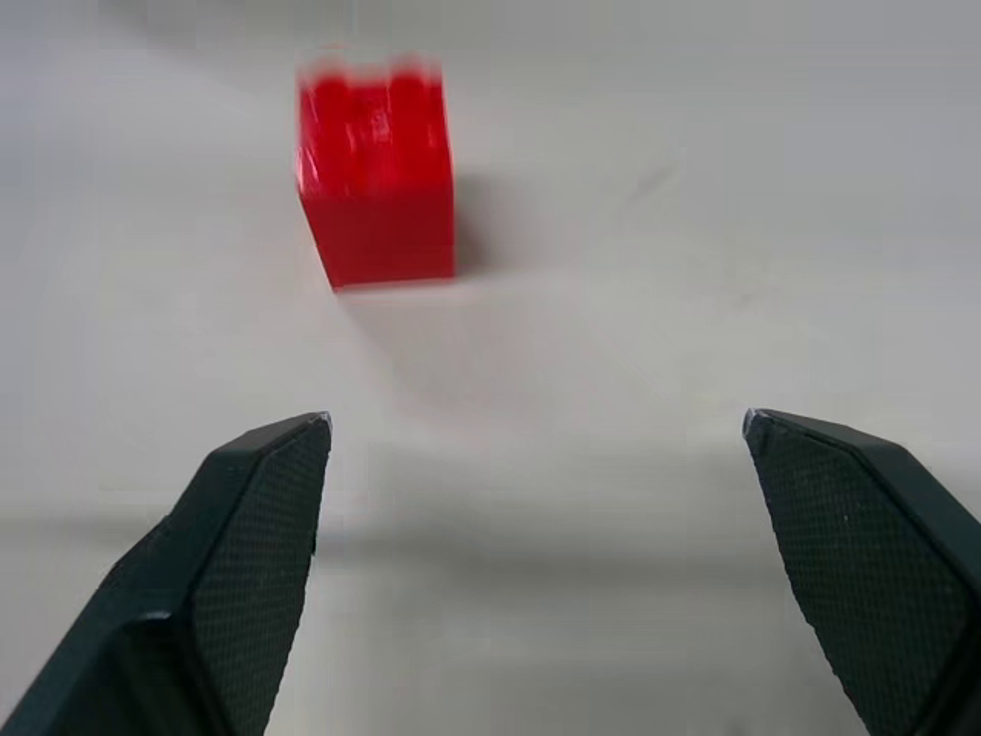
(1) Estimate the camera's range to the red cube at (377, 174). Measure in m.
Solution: Somewhere near 0.115 m.
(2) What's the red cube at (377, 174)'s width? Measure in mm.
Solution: Somewhere near 29 mm.
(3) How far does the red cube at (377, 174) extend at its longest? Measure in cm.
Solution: Around 4.3 cm, longest side.
